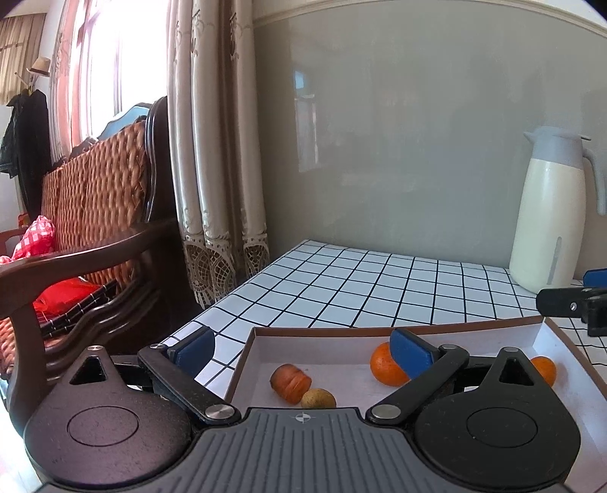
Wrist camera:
(1) Is the spot at pixel <488, 332> more than 100 mm from where the picture was taken? (Y/N)
Solution: Y
(2) Okay, the spot at pixel <318, 385> versus the spot at pixel <513, 203>: which one's closer to the camera?
Solution: The spot at pixel <318, 385> is in front.
(3) how far away is the spot at pixel <466, 267> from the camera in this shot
Report lengths in millimeters. Roughly is fine.
Solution: That's 472 mm.
(4) How long would a straight line from the spot at pixel <384, 52> to the spot at pixel <488, 332> be? Report lengths in millimeters. Roughly is fine.
Solution: 517 mm
